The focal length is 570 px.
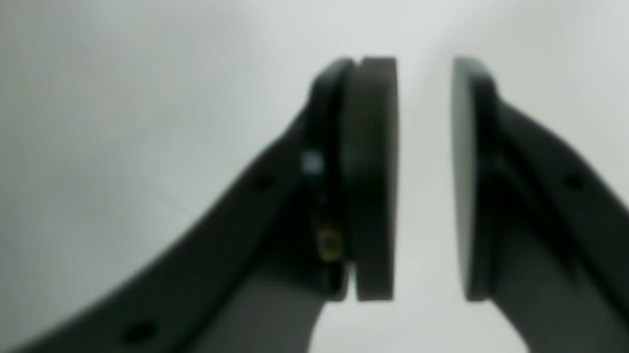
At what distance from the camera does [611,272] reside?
60 mm

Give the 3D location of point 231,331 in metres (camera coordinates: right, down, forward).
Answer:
(-0.009, 0.017, 0.069)

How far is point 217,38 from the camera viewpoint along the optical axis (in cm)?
26.0

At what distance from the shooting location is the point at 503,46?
0.262 m

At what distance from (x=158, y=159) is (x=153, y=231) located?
30 mm

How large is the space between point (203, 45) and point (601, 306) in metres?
0.227

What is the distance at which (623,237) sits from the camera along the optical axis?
0.065 meters

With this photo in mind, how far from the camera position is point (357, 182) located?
0.088 metres

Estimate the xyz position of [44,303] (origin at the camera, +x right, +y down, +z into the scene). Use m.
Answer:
(-0.104, 0.049, 0.254)

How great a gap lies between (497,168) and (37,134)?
0.224m

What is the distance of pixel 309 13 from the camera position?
0.262 m

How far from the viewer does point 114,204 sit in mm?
256

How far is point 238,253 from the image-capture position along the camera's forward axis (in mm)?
74

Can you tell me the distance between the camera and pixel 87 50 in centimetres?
25.9

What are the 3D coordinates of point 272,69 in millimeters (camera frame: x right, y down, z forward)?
(-18, -48, 260)

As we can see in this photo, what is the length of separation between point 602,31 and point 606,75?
0.023 m
